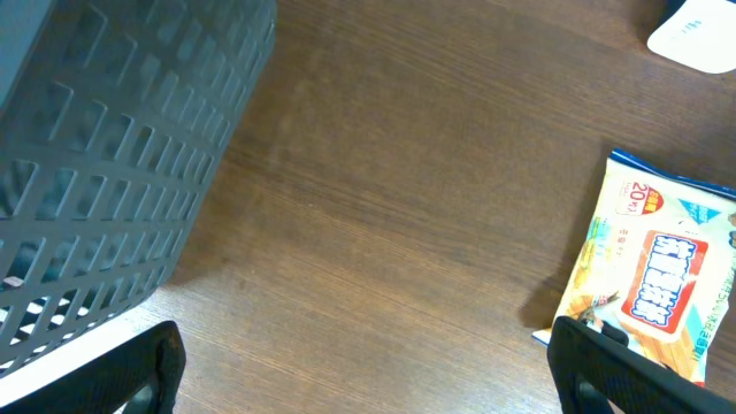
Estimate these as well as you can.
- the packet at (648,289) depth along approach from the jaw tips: 21.6 centimeters
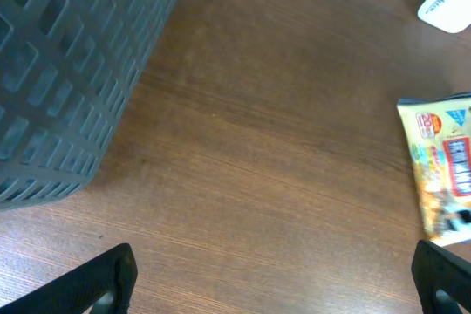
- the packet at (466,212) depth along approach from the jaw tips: 25.4 centimeters
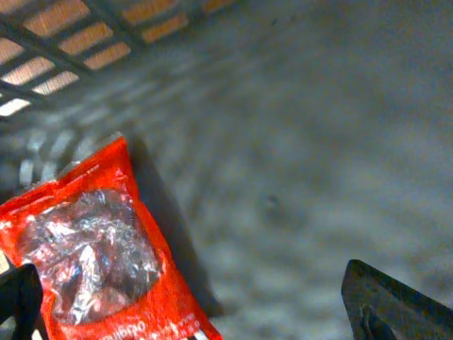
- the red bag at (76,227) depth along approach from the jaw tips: 8.2 centimeters
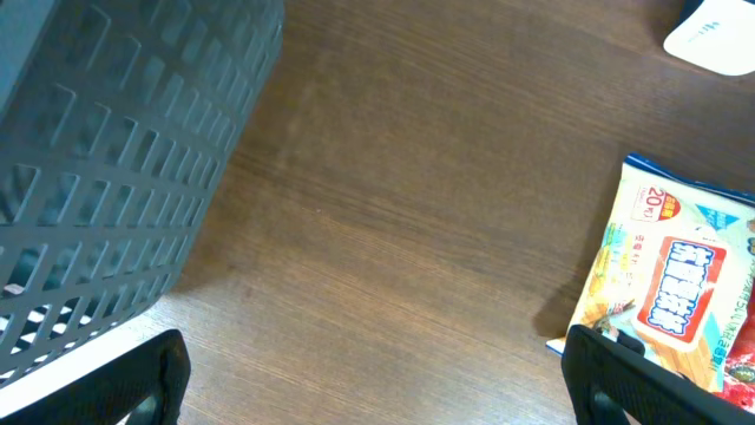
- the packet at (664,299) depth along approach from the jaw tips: 21.5 centimeters
